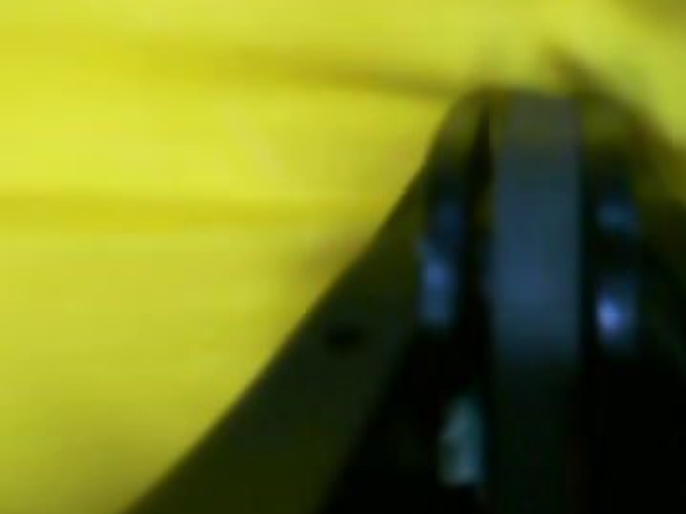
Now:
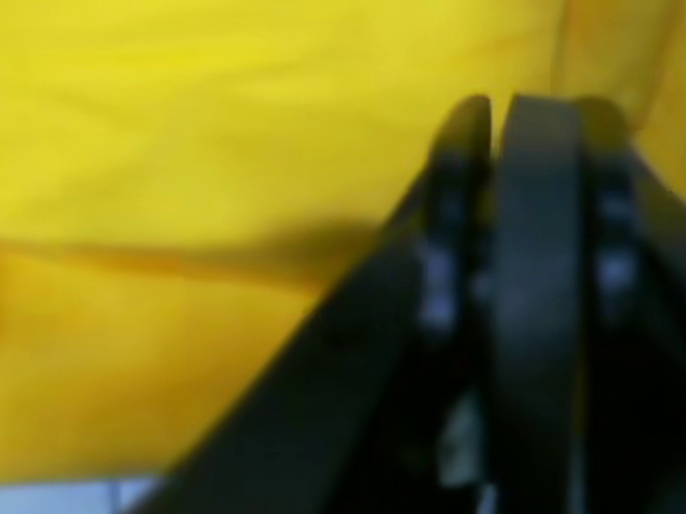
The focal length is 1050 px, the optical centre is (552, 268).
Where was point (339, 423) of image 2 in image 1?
on the gripper
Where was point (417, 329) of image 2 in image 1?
on the gripper
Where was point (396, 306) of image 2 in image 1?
on the gripper
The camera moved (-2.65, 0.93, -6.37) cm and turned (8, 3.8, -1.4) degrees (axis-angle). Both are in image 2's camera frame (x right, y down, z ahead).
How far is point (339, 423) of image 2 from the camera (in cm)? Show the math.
Match in image 1: it moves with the camera, so can't triangulate
Depth by eye: about 7.7 cm
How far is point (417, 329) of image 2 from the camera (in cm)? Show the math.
Match in image 1: it moves with the camera, so can't triangulate
Depth by eye: about 8.7 cm
